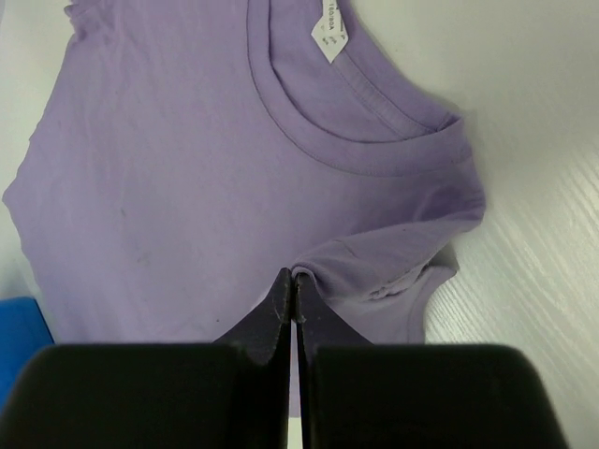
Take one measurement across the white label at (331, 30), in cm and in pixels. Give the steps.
Physical span ~ 2.2 cm
Edge pixels: (313, 36), (344, 26)
Apparent span = sqrt((344 - 313)**2 + (36 - 26)**2) = 33 px
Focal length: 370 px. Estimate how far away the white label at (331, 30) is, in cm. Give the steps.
Distance from the camera = focal length * physical span / apparent span = 370 * 2.2 / 33 = 24.7 cm
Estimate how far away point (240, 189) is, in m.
0.313
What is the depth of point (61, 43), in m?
0.437
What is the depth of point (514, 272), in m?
0.207
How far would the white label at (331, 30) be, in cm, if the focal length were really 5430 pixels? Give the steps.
Distance from the camera = focal length * physical span / apparent span = 5430 * 2.2 / 33 = 362.0 cm
